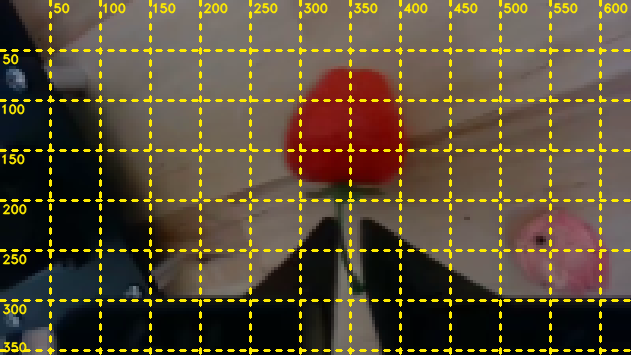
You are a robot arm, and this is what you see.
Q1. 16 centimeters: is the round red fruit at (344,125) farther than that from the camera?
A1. Nope.

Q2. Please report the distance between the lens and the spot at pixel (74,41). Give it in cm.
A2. 15.0 centimeters.

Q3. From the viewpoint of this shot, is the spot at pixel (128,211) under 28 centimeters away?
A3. Yep.

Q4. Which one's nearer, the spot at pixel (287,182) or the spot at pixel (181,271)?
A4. The spot at pixel (287,182).

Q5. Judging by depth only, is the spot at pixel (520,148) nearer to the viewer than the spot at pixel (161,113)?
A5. Yep.

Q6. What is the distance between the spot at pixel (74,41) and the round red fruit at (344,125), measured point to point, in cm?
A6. 14.6 centimeters.

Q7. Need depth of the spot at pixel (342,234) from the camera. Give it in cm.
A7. 13.8 centimeters.

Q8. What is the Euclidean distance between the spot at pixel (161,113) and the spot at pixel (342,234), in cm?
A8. 10.0 centimeters.

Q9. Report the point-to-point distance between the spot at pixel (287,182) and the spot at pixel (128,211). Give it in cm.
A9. 9.7 centimeters.

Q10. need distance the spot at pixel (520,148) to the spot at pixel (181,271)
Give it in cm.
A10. 17.1 centimeters.

